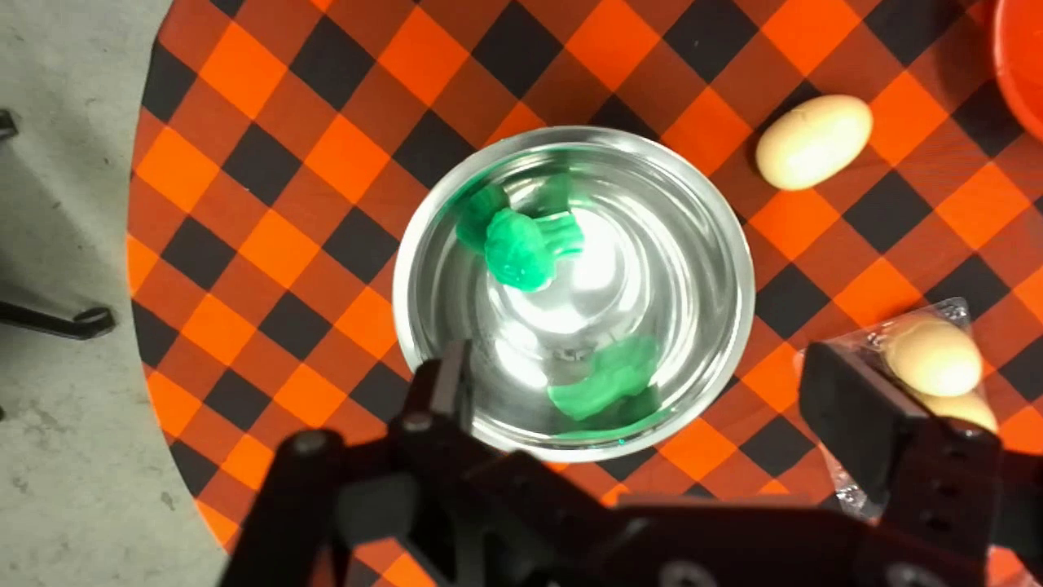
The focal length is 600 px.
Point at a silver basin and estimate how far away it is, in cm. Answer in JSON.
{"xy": [657, 280], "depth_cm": 39.0}
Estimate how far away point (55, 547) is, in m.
1.56
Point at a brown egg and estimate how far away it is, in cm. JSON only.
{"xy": [932, 357], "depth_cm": 37.4}
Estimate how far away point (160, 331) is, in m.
0.44
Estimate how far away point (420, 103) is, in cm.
37.7
